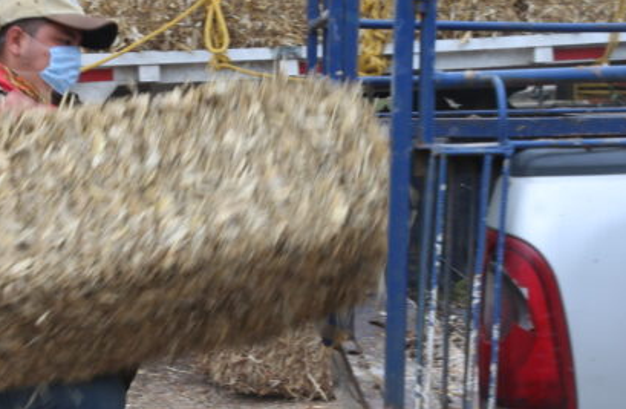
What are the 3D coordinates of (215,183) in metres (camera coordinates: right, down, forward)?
(-0.22, -0.05, 2.32)

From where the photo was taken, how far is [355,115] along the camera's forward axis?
250 centimetres

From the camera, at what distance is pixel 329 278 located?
239 centimetres

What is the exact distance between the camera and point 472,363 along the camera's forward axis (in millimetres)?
2306

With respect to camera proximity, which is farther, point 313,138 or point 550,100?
point 550,100

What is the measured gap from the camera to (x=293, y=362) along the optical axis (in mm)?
5324

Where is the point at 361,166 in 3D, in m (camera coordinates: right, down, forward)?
(0.11, -0.09, 2.39)

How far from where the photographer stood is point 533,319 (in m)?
2.19

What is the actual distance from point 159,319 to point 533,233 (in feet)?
2.67

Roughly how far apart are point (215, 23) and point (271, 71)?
41 cm

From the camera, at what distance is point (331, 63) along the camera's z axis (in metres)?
3.36

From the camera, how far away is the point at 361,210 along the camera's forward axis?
2.35m

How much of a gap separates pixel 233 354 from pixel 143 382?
0.65 m

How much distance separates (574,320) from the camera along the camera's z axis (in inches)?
84.6

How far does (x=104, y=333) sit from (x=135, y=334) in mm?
75

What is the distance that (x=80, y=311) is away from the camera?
7.07 feet

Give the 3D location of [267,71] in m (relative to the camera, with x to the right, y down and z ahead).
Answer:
(-0.26, -0.74, 5.80)

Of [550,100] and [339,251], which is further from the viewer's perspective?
[550,100]

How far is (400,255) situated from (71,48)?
4.28 ft

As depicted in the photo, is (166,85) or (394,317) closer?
(394,317)

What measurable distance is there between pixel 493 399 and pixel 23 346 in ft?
3.31
